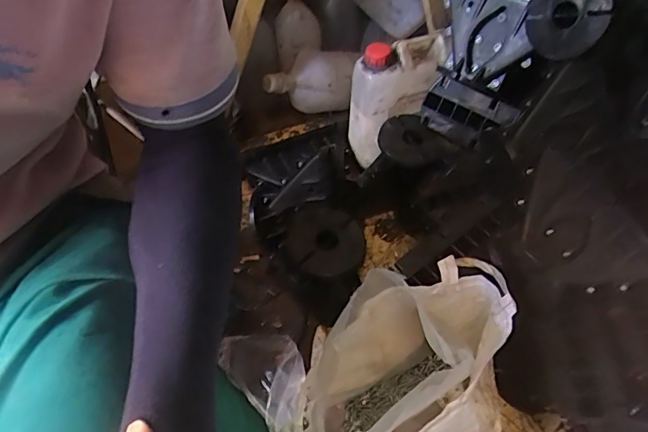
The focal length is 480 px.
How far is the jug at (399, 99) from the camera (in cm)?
89.7
